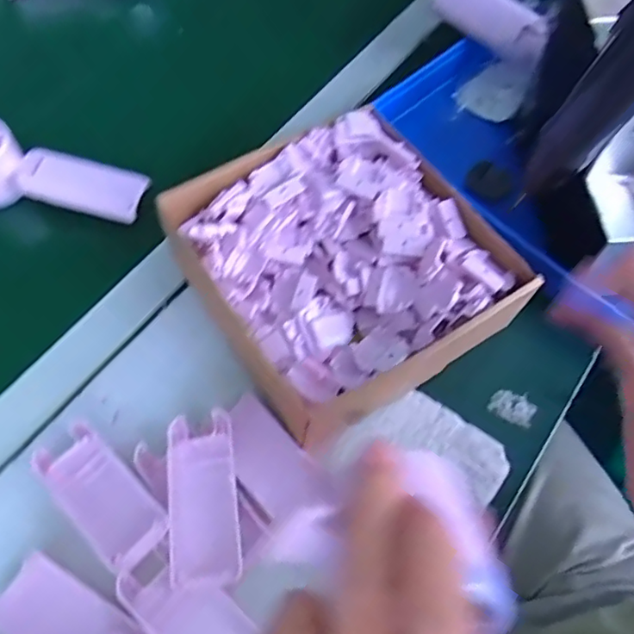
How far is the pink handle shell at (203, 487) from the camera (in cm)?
36.4
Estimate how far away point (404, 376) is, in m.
0.397
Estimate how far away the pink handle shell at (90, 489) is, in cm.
36.9
